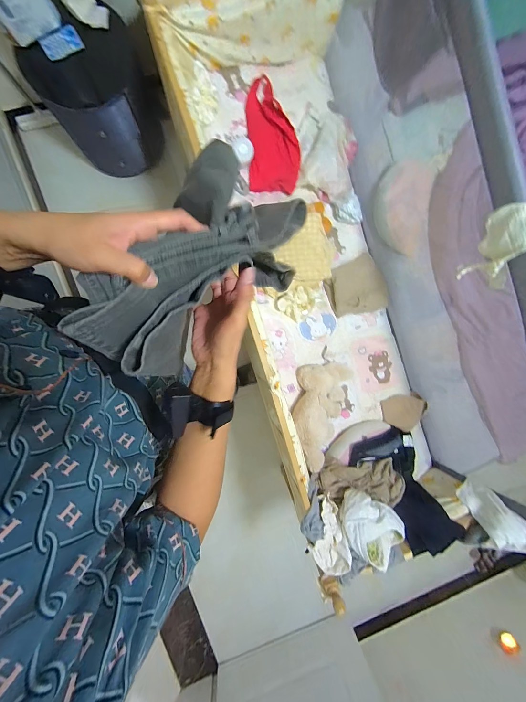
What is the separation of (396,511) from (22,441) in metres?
1.051

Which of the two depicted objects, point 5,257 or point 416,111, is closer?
point 5,257

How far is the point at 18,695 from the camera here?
151 millimetres

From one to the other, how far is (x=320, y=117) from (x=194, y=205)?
97.4cm

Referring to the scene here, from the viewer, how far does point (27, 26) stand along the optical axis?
3.011 feet

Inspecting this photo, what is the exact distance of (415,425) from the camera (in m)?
1.052

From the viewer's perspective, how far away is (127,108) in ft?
3.410

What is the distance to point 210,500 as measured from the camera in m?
0.368

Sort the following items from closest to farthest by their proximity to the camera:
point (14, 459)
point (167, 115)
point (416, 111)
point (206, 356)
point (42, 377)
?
point (14, 459), point (42, 377), point (206, 356), point (416, 111), point (167, 115)

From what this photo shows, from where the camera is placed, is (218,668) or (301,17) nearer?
(301,17)

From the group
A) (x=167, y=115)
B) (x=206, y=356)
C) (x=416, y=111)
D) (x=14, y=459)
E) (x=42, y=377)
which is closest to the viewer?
(x=14, y=459)

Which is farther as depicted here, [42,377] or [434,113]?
[434,113]

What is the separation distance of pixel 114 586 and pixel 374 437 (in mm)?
931

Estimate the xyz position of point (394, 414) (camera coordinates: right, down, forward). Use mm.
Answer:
(519, 250, 1058)

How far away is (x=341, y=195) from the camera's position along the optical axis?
101.2cm

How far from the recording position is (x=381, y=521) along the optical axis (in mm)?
814

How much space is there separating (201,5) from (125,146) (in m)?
0.633

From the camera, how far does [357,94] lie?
3.162ft

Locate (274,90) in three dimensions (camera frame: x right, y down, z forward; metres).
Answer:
(0.039, -0.895, 0.920)

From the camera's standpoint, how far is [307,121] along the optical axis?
968mm

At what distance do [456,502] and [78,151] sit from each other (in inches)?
93.75

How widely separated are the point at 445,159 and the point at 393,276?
0.508 meters

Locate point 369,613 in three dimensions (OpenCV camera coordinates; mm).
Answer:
(645, 1592, 1621)
